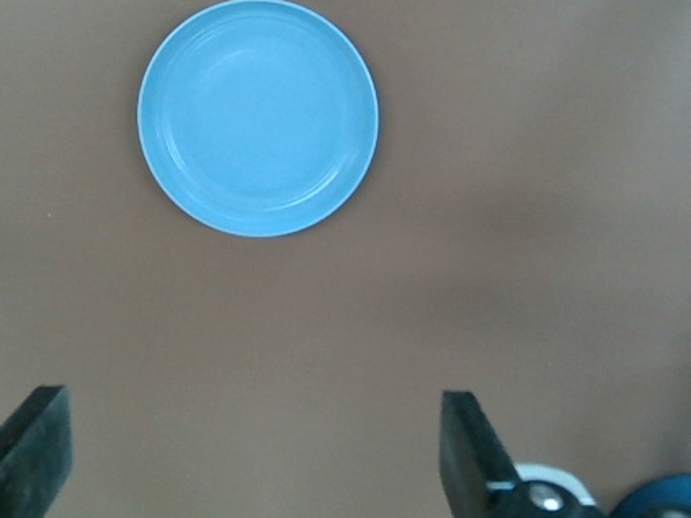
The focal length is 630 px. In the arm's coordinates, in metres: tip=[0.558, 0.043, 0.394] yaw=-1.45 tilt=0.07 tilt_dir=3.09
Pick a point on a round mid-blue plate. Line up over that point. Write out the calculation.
Round mid-blue plate: at (257, 95)
Where the gripper would land: (291, 160)
Error right in the picture ~ -0.027 m
Error up in the picture ~ 0.056 m
Picture right, in the arm's axes = (cos(yaw), sin(yaw)) = (cos(-1.45), sin(-1.45)) = (0.121, -0.993)
Picture up, in the arm's axes = (-sin(yaw), cos(yaw)) = (0.993, 0.121)
Move = error right * picture right + error up * picture up = -0.027 * (0.121, -0.993) + 0.056 * (0.993, 0.121) = (0.052, 0.034) m
Target = tip + move = (0.558, 0.043) + (0.052, 0.034) = (0.610, 0.077) m
Length of the move = sqrt(0.052**2 + 0.034**2) = 0.062 m
Already lined up (within 0.02 m)? 0.062 >= 0.02, so no
